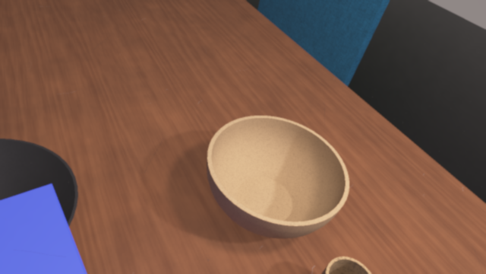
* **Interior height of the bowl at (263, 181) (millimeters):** 60
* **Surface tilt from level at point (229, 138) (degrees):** 77
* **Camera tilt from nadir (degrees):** 48
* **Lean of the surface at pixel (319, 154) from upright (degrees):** 10
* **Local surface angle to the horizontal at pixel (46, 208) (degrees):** 0
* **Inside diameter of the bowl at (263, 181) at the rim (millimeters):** 132
